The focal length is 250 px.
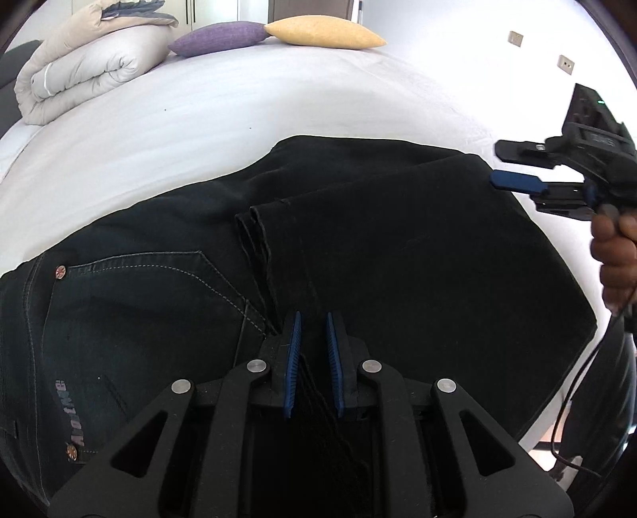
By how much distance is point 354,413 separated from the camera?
0.07 metres
